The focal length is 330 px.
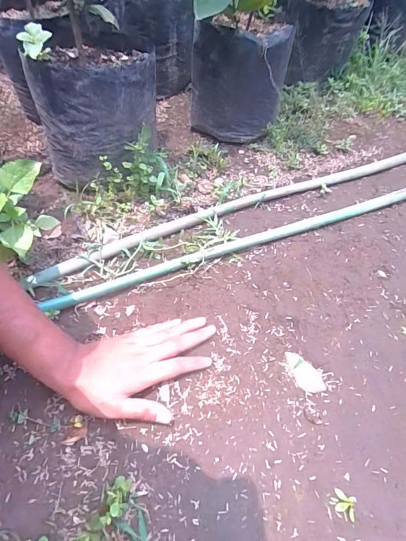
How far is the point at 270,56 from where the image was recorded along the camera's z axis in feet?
1.986

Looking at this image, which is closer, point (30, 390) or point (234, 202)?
point (30, 390)

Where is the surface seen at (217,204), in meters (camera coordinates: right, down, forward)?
(0.026, -0.115, 0.583)

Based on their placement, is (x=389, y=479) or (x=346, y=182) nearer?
(x=389, y=479)

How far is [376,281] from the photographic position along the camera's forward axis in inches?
20.38

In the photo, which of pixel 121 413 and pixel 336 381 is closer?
pixel 121 413

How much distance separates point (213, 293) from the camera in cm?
49.9

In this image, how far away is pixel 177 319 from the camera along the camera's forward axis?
1.537 ft

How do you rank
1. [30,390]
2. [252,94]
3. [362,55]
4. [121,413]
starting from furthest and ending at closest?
[362,55], [252,94], [30,390], [121,413]

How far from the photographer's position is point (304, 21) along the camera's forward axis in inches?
28.61

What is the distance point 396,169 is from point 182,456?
0.656 metres

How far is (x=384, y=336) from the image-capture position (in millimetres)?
472

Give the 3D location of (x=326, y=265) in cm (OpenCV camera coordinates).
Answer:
(19.5, -0.8, 52.9)

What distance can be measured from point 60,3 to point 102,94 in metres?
0.437

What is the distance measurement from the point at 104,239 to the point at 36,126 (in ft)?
1.311

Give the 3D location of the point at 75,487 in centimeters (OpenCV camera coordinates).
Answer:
(-13.7, 23.3, 35.9)

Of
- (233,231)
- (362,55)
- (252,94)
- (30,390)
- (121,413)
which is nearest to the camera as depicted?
(121,413)

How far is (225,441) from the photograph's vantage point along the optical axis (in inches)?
15.30

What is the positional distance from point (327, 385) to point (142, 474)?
246 mm

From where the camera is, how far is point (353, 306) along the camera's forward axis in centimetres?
49.2

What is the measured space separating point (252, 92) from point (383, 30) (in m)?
0.493

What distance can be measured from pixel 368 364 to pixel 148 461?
11.96 inches

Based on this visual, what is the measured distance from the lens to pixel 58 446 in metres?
0.383
